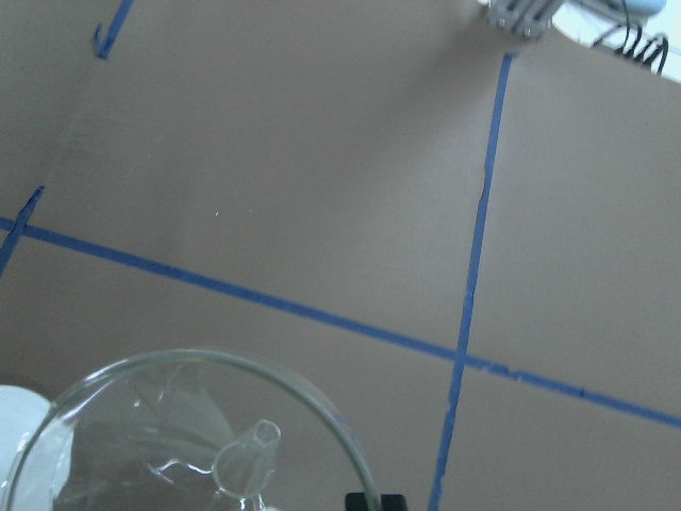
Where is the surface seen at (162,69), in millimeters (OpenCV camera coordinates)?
(-171, -181, 474)

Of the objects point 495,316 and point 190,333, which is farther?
point 495,316

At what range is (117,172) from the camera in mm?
437

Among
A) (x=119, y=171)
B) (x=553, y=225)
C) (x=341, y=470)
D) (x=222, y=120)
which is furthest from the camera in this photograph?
(x=553, y=225)

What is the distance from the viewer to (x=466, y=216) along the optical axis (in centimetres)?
49.8

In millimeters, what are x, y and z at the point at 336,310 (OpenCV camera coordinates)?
(-4, 46, 443)

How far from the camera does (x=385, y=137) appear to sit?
1.655 feet

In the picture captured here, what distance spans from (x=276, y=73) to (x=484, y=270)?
28.6 centimetres

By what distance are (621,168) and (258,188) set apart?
1.338 feet

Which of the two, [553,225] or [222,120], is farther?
[553,225]

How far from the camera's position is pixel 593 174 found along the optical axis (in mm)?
547

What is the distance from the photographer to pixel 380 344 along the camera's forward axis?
443 millimetres

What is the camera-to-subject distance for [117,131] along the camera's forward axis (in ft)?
1.469

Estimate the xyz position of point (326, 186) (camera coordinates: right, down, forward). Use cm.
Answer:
(-1.4, -6.9, 47.5)

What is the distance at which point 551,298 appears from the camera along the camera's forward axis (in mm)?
493

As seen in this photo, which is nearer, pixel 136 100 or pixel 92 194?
pixel 92 194

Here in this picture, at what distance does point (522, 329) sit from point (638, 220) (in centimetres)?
19.9

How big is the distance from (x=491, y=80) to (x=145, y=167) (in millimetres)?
379

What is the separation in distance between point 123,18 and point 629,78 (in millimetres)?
575

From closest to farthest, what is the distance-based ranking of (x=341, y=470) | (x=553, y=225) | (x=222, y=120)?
1. (x=341, y=470)
2. (x=222, y=120)
3. (x=553, y=225)

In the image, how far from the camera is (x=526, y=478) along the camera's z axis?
43.7cm

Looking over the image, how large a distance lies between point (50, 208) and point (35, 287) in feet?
0.226

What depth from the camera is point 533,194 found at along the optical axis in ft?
1.714
